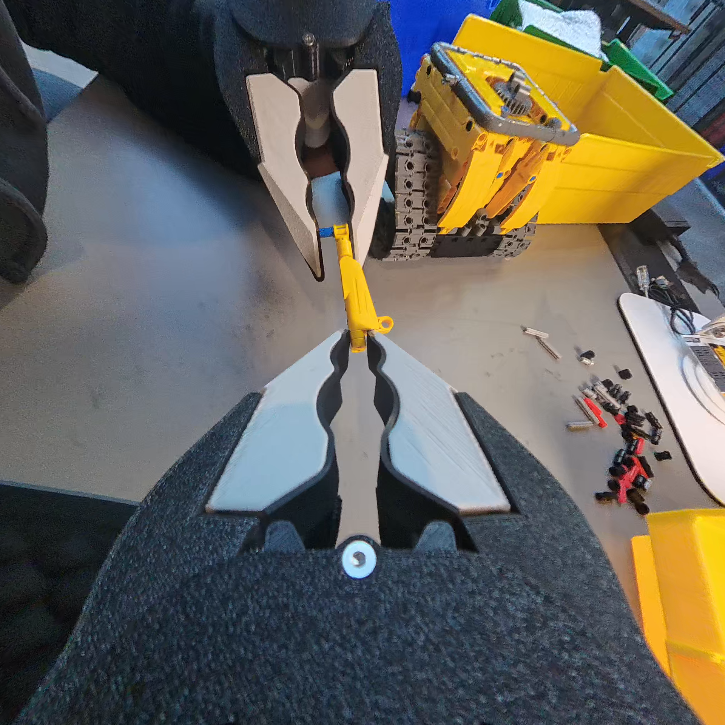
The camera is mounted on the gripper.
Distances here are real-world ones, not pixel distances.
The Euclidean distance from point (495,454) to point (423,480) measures 2.1 centimeters.
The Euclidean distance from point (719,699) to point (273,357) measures 26.6 centimeters.
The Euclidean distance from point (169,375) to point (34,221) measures 10.6 centimeters.
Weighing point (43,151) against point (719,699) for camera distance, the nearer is point (719,699).
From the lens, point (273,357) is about 19.3 centimeters away.
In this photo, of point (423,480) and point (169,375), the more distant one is point (169,375).
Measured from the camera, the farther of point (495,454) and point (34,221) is point (34,221).
